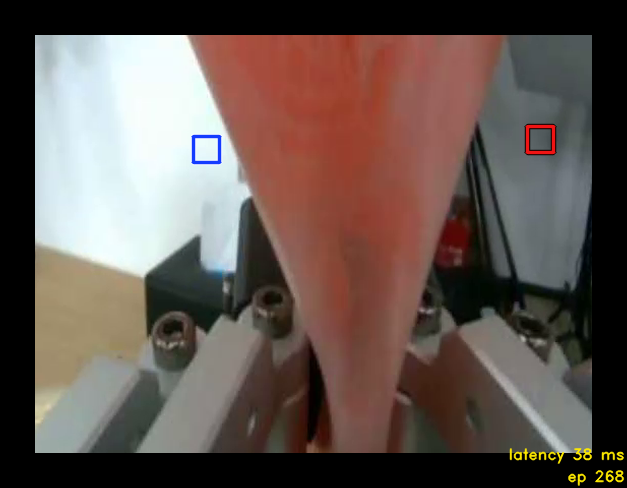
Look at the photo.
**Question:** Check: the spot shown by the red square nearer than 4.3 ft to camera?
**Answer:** No.

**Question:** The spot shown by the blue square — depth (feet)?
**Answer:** ~2.4 ft.

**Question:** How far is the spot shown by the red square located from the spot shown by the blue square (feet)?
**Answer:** ~7.6 ft.

